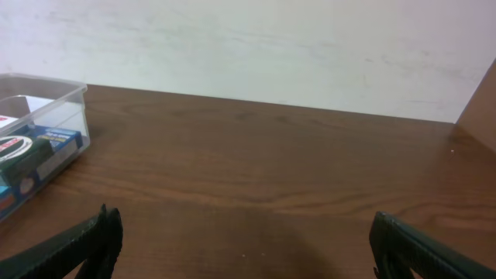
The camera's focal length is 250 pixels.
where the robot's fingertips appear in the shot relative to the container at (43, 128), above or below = below
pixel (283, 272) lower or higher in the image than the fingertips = lower
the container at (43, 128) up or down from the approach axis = down
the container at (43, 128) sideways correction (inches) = left: 10.0
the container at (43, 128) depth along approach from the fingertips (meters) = 0.214
